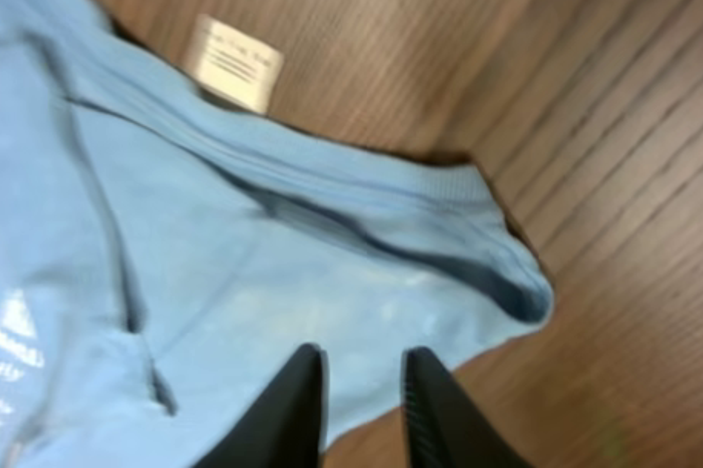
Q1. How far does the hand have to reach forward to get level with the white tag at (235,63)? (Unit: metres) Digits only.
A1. 0.095

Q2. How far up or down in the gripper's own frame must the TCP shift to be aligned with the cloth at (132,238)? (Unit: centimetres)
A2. down by 3.4

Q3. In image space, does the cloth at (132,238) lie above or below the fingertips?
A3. Above

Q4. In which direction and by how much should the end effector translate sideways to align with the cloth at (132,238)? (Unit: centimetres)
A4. left by 9.7

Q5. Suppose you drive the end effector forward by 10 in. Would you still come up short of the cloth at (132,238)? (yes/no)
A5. No

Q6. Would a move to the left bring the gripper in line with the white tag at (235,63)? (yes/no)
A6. Yes

